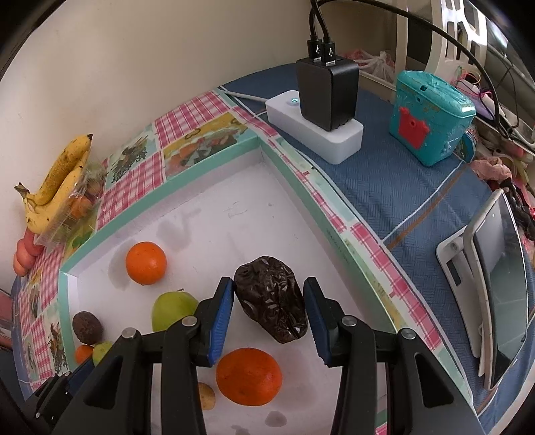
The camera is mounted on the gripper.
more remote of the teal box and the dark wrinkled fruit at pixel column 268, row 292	teal box
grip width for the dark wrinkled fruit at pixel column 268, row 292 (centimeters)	3.4
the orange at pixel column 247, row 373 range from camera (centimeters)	8.8
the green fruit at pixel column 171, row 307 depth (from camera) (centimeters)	10.6
